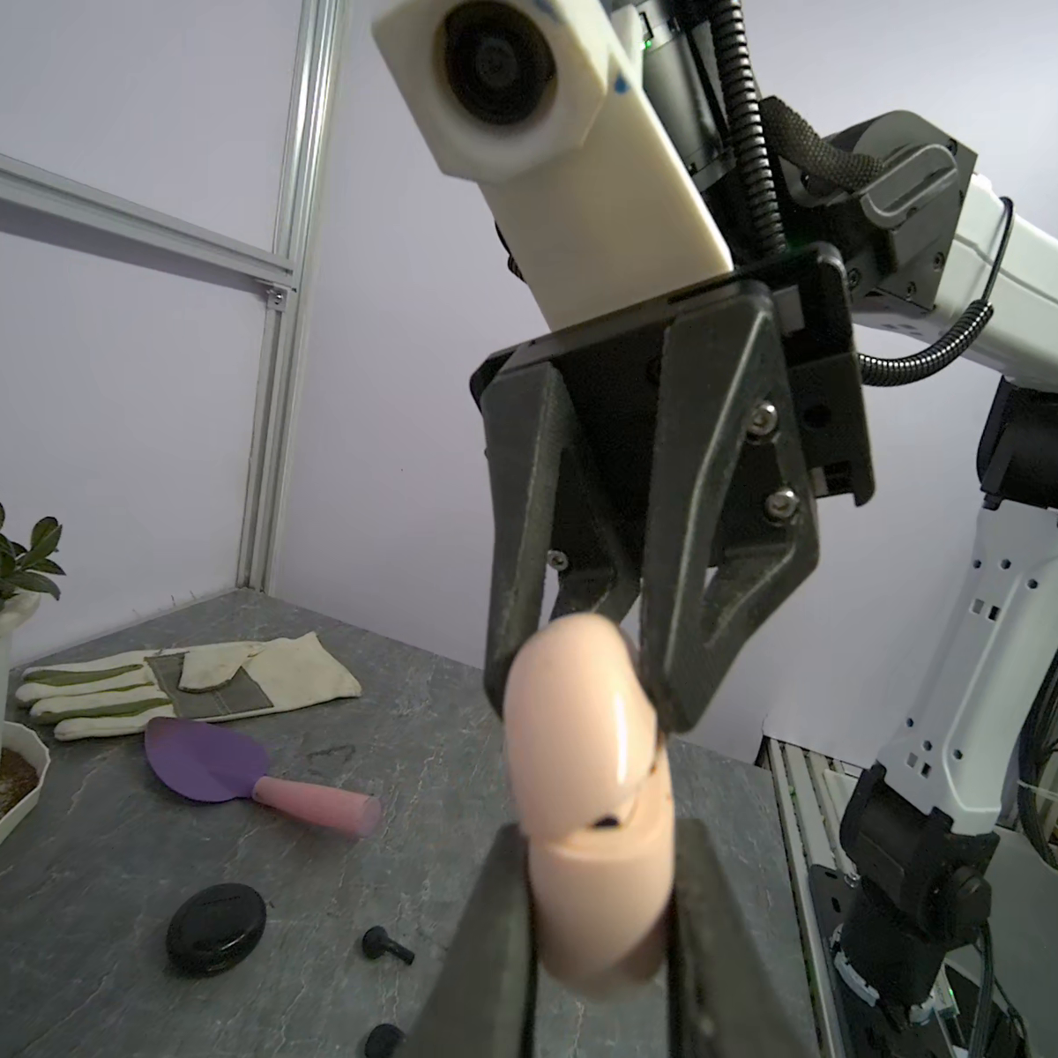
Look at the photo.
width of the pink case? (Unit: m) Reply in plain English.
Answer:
roughly 0.021 meters
